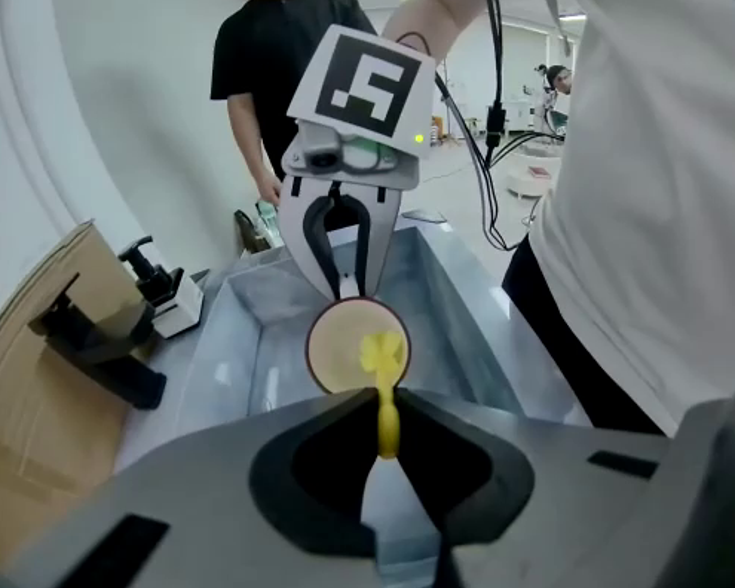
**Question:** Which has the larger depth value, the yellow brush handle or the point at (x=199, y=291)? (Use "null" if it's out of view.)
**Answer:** the point at (x=199, y=291)

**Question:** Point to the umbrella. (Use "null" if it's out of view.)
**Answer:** null

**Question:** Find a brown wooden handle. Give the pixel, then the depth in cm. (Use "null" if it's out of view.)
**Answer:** null

